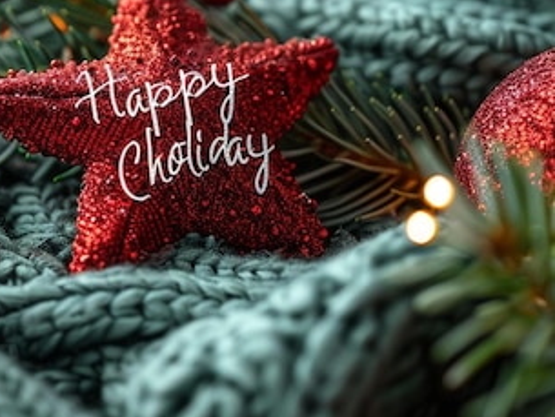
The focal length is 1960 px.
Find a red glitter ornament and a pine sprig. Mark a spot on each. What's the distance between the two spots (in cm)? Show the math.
Red glitter ornament: pixel (170, 128), depth ≈ 40.4 cm
Pine sprig: pixel (370, 146), depth ≈ 42.3 cm
Offset in the image plane ≈ 4.3 cm
Depth offset = 42.3 - 40.4 = 1.9 cm
Total distance = sqrt(offset in the image plane^2 + depth offset^2) = sqrt(4.3^2 + 1.9^2) = 4.7 cm
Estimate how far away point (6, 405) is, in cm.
35.7
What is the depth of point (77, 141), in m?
0.404
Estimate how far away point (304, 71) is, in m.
0.408
